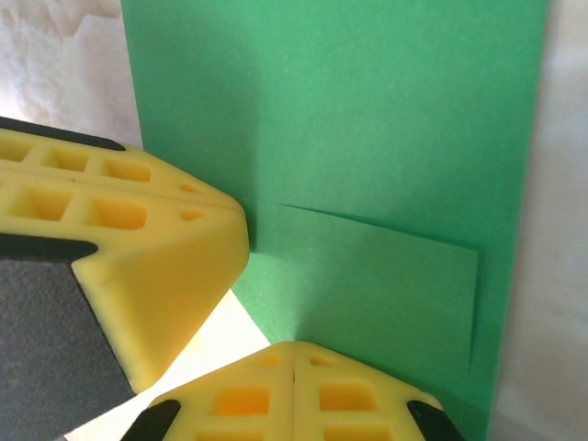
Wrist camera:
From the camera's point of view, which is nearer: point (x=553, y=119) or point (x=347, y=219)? point (x=553, y=119)
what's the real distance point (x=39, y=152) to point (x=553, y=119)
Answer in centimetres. 9.3 cm
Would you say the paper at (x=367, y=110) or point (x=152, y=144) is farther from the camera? point (x=152, y=144)
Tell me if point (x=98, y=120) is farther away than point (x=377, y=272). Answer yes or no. yes
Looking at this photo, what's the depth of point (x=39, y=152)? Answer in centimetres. 7.6 cm
